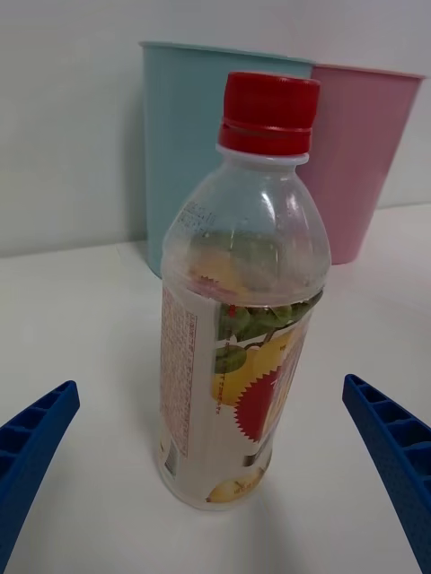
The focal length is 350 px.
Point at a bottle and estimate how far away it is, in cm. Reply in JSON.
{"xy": [242, 275], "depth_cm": 12.0}
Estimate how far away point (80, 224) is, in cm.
43.8
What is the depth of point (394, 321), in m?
0.37
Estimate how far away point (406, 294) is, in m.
0.42
